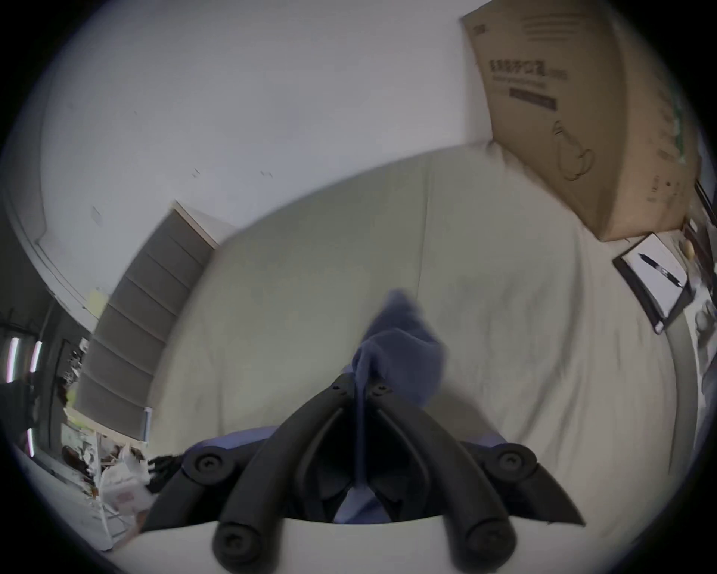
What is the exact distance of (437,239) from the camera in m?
0.39

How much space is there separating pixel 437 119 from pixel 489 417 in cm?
86.1

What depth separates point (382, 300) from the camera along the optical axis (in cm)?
35.7

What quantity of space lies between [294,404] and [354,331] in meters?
0.16

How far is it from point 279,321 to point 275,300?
0.249 ft

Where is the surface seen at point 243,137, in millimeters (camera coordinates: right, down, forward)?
(-460, -602, 633)

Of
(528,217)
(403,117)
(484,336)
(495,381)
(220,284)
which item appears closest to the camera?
(495,381)

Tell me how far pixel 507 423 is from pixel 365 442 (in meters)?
0.21

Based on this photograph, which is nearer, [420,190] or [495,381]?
[495,381]

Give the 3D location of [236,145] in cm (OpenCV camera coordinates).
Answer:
(-50.0, -58.6, 65.4)

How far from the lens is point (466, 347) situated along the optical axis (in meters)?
0.25

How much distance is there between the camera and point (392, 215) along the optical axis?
49.7 centimetres

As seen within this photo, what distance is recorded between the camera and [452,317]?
28.4 centimetres

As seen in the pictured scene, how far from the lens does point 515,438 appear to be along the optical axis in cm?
15.4

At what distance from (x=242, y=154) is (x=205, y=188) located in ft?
0.94

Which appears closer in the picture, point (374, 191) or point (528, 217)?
point (528, 217)

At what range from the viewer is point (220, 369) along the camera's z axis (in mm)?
440

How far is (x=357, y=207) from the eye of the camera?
598 millimetres

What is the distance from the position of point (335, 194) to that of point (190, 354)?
0.78 metres

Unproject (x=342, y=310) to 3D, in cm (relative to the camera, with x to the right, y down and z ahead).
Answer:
(-2.9, 4.2, 38.3)

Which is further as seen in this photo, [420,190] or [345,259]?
[420,190]

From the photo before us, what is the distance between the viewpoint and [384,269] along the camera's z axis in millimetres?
397

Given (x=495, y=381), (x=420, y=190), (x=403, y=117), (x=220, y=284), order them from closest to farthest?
(x=495, y=381)
(x=420, y=190)
(x=403, y=117)
(x=220, y=284)
